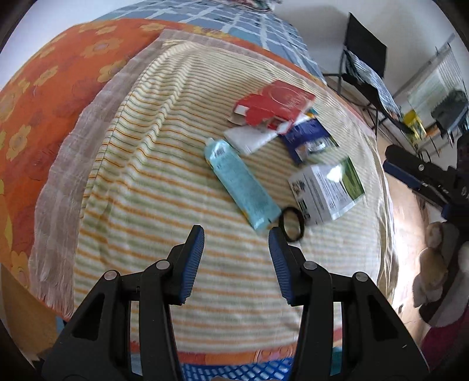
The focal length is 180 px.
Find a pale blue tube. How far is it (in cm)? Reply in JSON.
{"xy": [246, 191], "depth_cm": 17.9}
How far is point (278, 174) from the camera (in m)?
0.211
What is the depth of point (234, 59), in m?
0.288
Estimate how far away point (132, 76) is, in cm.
19.6
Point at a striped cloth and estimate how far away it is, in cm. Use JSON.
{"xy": [152, 184], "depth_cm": 15.3}
